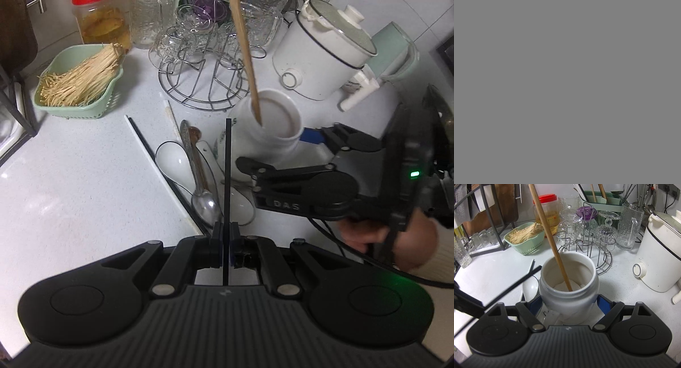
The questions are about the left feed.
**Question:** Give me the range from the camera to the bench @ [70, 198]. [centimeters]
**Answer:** In camera coordinates, the bench @ [70, 198] has a depth of 23.4 cm.

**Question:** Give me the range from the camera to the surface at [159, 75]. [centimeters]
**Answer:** In camera coordinates, the surface at [159, 75] has a depth of 32.6 cm.

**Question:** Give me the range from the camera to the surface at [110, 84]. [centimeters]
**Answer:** In camera coordinates, the surface at [110, 84] has a depth of 23.2 cm.

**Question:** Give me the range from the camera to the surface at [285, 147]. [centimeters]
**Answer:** In camera coordinates, the surface at [285, 147] has a depth of 21.8 cm.

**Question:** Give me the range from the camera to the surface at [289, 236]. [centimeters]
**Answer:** In camera coordinates, the surface at [289, 236] has a depth of 30.8 cm.

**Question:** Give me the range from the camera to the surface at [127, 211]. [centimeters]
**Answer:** In camera coordinates, the surface at [127, 211] has a depth of 25.5 cm.

